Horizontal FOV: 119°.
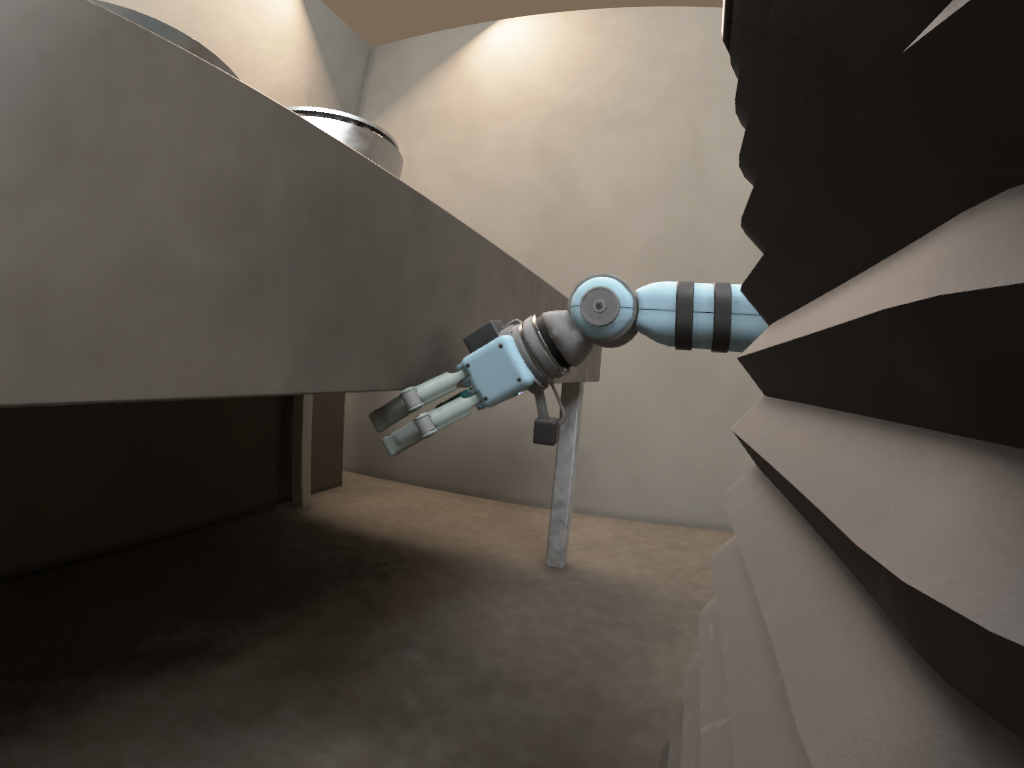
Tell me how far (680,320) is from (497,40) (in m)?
2.568

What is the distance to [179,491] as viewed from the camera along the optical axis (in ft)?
4.377

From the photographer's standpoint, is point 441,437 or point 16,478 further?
point 441,437

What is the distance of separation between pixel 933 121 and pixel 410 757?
880mm

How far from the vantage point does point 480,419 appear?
2.256 meters

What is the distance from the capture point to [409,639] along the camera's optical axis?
0.990m

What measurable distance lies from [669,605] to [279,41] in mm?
2827

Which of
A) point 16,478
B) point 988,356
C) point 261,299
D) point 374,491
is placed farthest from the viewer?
point 374,491

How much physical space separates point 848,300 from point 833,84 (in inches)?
1.93

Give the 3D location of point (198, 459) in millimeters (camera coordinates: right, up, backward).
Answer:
(-1058, -255, -1413)

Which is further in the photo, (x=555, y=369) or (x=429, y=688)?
(x=429, y=688)

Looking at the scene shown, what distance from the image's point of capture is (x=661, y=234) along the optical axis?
1.982 meters

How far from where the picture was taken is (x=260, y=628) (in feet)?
3.007

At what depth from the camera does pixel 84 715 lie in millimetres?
463

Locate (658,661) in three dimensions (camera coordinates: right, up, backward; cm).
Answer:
(32.8, -62.1, -94.6)

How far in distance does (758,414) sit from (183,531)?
1.742 metres

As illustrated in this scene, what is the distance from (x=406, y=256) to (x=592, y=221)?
1.832 metres

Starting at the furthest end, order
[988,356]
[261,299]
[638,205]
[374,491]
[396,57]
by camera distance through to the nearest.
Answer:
[396,57]
[374,491]
[638,205]
[261,299]
[988,356]

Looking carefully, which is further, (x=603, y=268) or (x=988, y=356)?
(x=603, y=268)

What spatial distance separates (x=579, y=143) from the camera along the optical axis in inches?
82.16

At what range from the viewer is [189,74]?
17.7 centimetres

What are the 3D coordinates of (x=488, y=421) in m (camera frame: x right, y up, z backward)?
(-0.108, -0.172, -2.243)

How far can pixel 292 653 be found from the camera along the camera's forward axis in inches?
33.52
